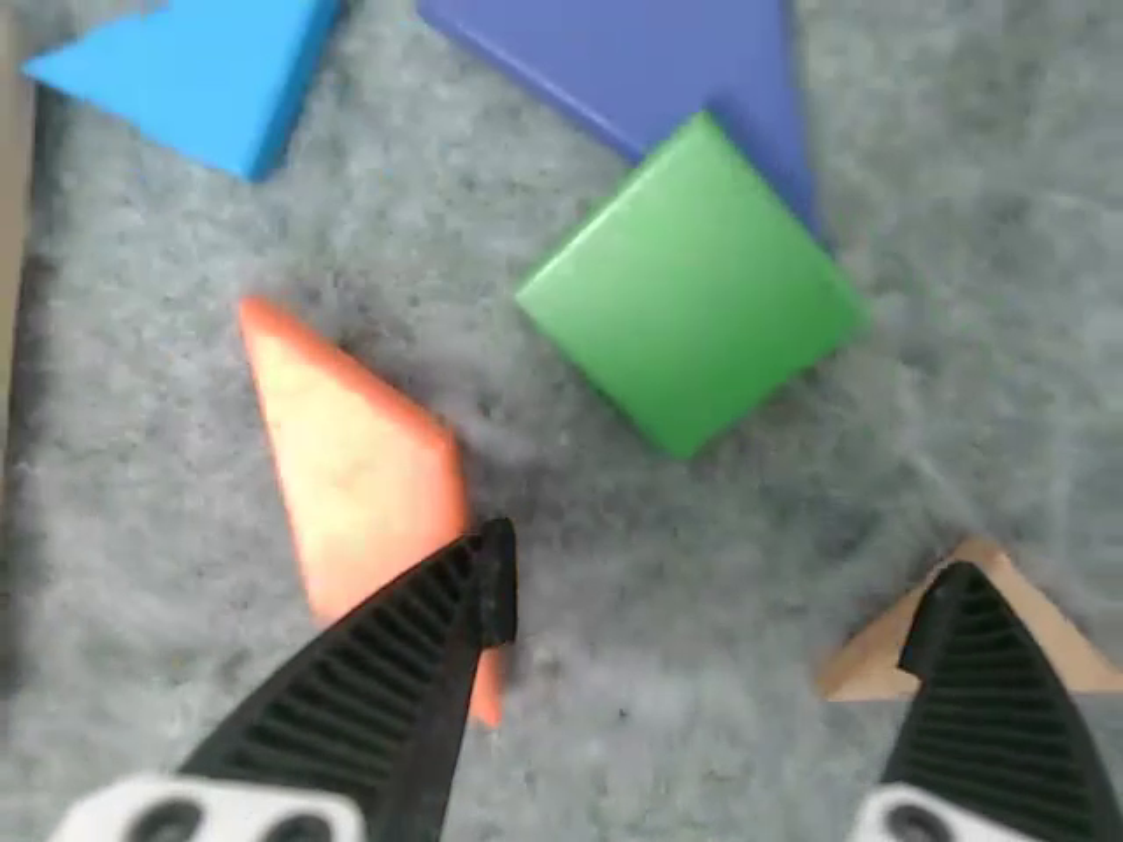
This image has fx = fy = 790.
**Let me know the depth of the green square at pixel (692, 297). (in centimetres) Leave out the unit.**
10.8

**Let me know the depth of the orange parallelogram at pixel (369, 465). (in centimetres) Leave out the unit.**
11.6

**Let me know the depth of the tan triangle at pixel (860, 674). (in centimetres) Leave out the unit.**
12.3

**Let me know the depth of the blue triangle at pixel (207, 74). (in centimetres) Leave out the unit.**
10.9

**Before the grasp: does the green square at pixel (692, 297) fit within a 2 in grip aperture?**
Yes.

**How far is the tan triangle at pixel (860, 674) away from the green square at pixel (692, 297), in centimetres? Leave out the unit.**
6.4

